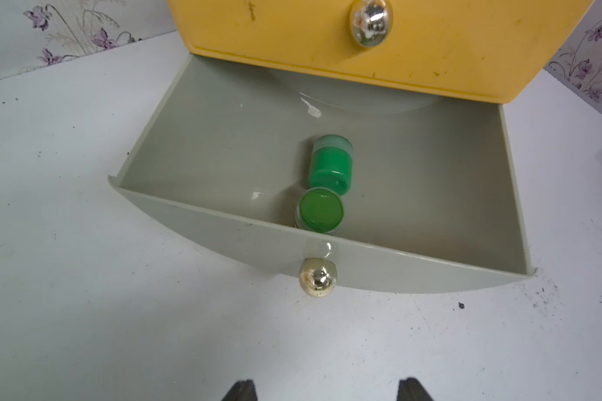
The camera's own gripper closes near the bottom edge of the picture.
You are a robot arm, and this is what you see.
Operator: Gripper aimed at the drawer knob at pixel [369, 18], within 50 mm?
Robot: No
Operator: Gripper aimed at the green-lidded paint can at pixel [332, 162], within 10 mm?
Robot: No
Operator: How far must you still advance to be level with the drawer knob at pixel [369, 18], in millimetres? Roughly is fine. Number only.
Robot: 114
Operator: remaining end effector advance to the green-lidded paint can at pixel [332, 162], in millimetres? Roughly is fine. Number only.
Robot: 166
